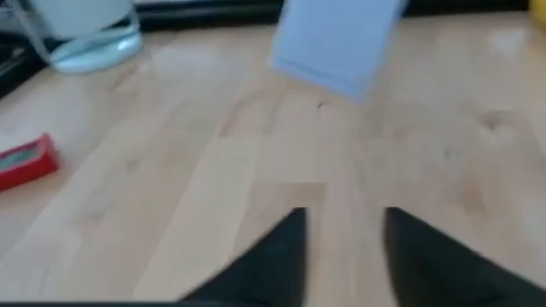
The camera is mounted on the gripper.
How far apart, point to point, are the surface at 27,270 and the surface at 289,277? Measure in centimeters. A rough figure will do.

Straight line: 22 cm.

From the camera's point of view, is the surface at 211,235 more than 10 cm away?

yep

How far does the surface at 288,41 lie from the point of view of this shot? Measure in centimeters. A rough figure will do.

13 cm.

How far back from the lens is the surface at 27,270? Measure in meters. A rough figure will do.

Depth: 0.23 m.

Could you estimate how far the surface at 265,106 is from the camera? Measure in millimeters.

It's 329 mm away.

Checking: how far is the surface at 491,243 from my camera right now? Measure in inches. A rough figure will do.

The depth is 7 in.

